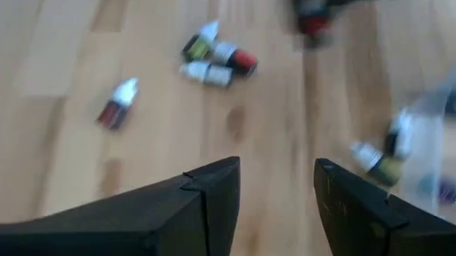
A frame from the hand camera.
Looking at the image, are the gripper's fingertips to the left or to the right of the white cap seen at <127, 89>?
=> right
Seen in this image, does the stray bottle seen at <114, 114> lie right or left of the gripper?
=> left
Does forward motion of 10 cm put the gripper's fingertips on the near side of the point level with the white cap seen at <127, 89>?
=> Yes.
